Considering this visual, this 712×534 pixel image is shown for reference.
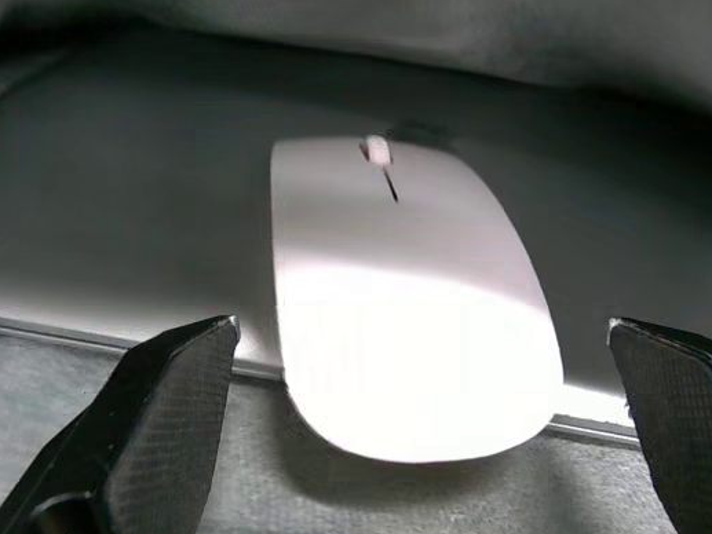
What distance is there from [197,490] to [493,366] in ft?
0.194

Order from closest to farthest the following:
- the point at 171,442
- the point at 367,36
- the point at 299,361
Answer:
the point at 171,442 < the point at 299,361 < the point at 367,36

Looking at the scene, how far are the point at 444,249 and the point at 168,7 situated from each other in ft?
0.517

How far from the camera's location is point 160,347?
0.079 metres

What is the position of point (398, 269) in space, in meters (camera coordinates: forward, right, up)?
(0.122, 0.010, -0.001)

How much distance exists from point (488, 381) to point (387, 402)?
0.021 metres

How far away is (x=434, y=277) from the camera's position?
122 millimetres

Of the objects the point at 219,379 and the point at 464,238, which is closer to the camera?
the point at 219,379

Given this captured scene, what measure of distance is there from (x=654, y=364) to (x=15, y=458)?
4.58 inches

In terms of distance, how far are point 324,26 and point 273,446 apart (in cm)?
16.4

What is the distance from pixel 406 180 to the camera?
15.7 centimetres

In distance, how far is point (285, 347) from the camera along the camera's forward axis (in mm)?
103

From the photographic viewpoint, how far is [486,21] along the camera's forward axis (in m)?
0.197

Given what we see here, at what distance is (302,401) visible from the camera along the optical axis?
0.318 ft

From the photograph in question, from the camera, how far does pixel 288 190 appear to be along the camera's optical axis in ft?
0.467

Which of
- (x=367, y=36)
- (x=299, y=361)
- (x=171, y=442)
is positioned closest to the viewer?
(x=171, y=442)

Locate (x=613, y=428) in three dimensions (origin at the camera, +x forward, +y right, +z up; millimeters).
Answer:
(121, 59, -37)

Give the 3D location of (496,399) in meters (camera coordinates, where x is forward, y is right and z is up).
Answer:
(0.102, 0.027, -0.025)

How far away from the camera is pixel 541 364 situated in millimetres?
109

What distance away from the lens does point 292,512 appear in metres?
0.102

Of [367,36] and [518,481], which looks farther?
[367,36]
